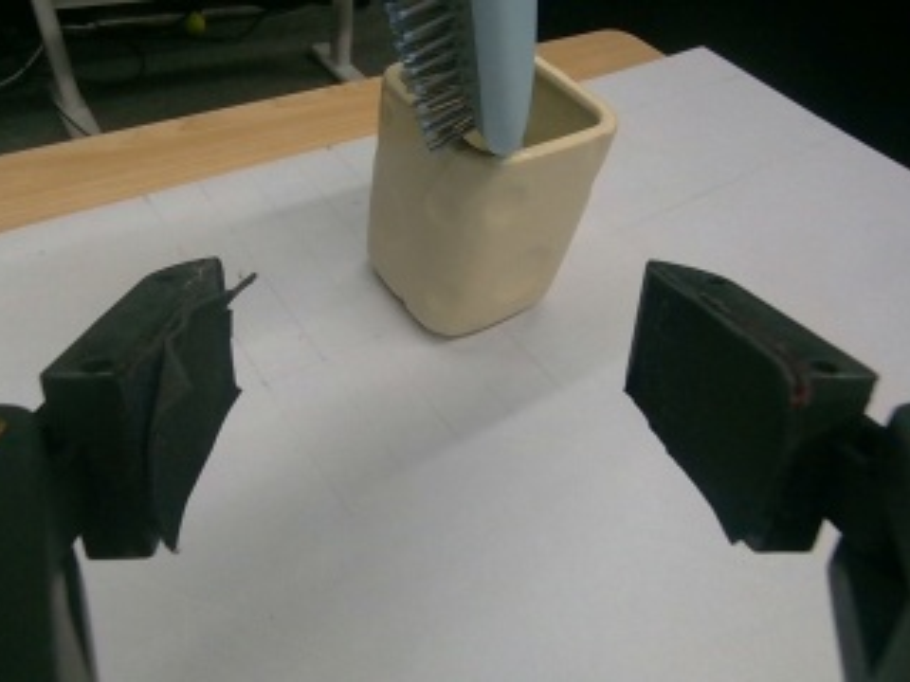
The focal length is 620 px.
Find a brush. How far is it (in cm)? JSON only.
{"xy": [464, 38], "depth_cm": 17.6}
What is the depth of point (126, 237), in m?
0.33
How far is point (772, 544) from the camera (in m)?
0.08
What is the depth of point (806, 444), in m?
0.07
